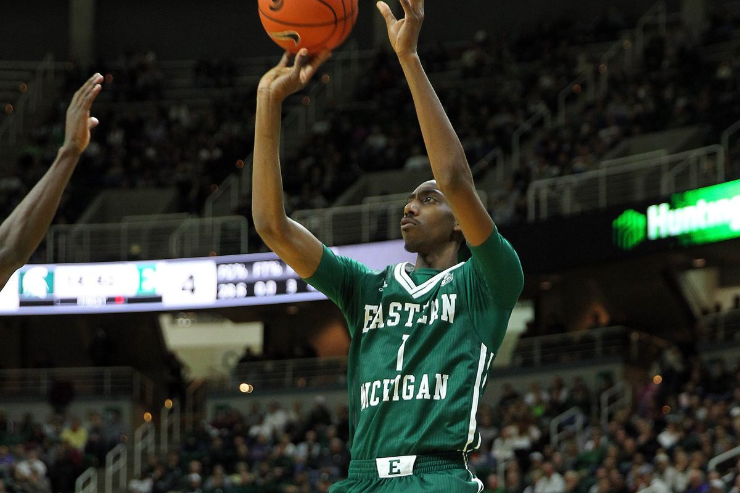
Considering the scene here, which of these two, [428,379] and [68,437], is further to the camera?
[68,437]

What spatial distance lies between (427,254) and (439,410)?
0.63 meters

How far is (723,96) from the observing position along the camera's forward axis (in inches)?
880

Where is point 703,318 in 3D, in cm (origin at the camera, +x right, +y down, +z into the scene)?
(614, 132, 2167)

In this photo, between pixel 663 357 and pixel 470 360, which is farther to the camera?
pixel 663 357

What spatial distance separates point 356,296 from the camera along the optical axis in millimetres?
4344

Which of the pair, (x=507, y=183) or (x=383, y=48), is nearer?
(x=507, y=183)

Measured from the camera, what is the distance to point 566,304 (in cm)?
2516

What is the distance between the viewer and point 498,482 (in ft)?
54.7

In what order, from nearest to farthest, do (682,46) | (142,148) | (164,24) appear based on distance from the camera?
(682,46)
(142,148)
(164,24)

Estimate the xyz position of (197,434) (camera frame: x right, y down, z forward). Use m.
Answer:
(-3.41, 3.72, 23.23)

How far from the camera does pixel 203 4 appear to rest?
35781mm

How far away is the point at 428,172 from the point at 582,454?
404 inches

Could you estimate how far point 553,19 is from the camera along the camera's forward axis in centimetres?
3178

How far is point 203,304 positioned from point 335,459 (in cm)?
606

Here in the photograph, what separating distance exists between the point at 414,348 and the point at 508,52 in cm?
2622

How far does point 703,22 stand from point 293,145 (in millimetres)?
10514

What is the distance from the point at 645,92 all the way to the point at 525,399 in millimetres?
7599

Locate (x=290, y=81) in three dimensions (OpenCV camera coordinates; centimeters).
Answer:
(-27, -57, 404)

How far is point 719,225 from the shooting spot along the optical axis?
61.3ft

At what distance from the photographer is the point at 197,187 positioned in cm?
2798

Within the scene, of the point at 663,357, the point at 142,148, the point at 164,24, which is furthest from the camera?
the point at 164,24

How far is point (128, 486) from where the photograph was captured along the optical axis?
2242 cm
